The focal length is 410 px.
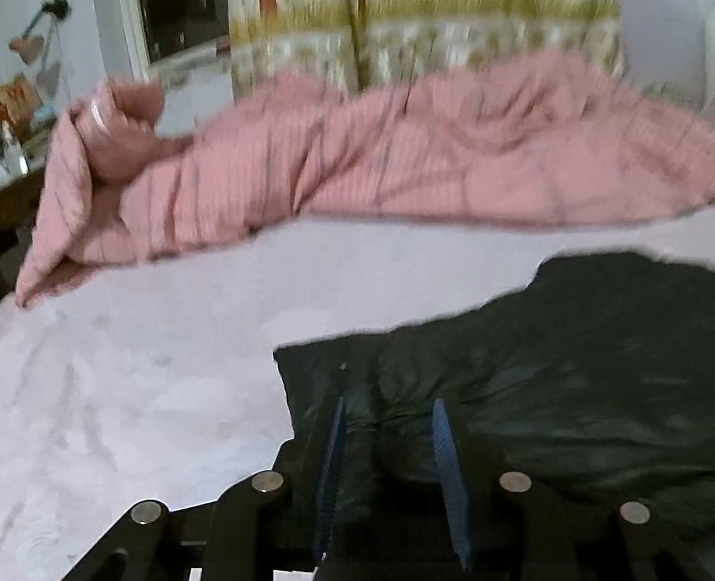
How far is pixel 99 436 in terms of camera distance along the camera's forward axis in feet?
0.916

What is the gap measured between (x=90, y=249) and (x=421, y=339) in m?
0.573

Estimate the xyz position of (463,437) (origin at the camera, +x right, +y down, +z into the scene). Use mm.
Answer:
(27, 37, 95)

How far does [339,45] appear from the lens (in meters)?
0.969

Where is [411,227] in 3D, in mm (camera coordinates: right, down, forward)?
(70, -81, 517)

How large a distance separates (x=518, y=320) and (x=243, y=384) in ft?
0.725

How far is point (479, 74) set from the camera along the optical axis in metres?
0.645

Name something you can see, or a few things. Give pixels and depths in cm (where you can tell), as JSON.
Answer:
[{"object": "pale pink bed sheet", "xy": [122, 389], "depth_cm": 32.9}, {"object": "black quilted puffer jacket", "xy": [616, 381]}]

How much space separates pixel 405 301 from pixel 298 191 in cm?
29.9

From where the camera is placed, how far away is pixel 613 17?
861mm

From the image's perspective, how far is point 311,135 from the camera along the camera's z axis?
594mm

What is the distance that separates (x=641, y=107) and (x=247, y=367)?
0.723m

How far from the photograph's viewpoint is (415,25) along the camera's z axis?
0.941 meters

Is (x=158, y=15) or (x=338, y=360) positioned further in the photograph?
(x=158, y=15)

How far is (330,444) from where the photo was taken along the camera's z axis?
9.6 centimetres

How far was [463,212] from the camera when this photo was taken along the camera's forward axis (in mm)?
493

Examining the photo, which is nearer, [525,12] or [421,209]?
[421,209]

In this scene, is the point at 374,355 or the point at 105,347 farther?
the point at 105,347
